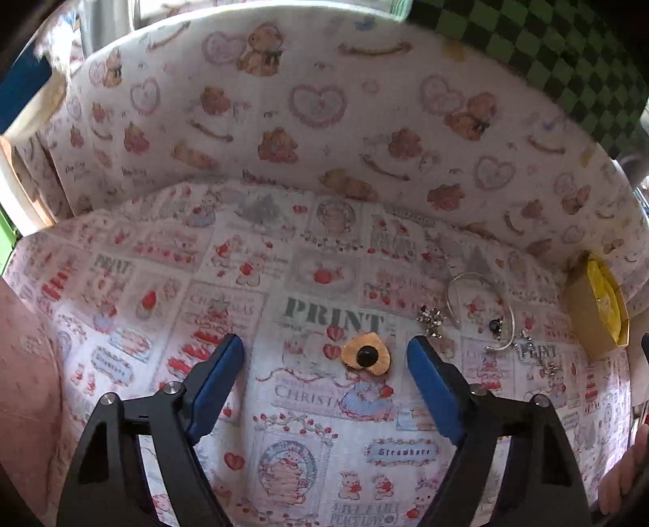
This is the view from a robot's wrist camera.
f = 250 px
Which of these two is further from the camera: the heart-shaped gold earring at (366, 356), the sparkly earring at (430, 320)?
That's the sparkly earring.

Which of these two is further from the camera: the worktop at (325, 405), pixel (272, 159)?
That's pixel (272, 159).

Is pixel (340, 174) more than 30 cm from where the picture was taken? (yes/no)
no

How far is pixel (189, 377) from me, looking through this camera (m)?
0.074 m, roughly.

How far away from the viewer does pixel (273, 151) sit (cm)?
Depth: 16.1 cm.

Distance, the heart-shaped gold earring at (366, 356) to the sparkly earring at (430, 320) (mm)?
approx 51 mm

